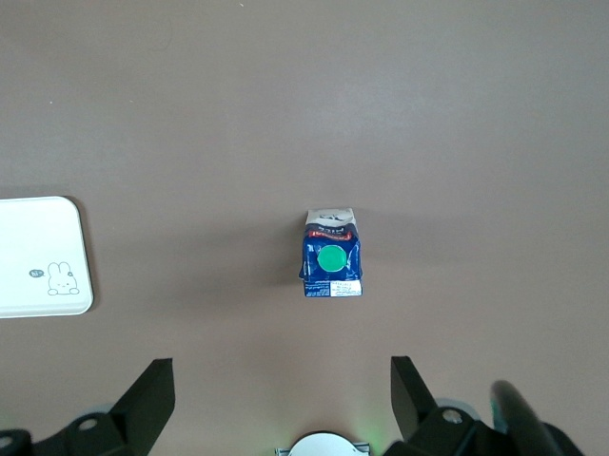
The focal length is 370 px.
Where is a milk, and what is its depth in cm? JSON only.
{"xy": [331, 267], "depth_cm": 44.2}
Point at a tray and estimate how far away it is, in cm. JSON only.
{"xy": [39, 257], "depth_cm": 66.7}
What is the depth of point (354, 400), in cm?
70.7
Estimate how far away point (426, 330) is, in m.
0.67
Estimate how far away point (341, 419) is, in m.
0.72
